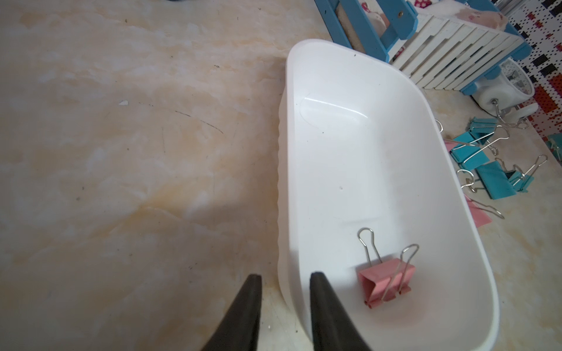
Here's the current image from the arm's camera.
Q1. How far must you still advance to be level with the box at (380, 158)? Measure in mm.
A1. about 163 millimetres

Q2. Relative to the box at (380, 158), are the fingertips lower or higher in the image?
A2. lower

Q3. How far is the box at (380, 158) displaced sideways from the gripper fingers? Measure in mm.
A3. right 121 millimetres

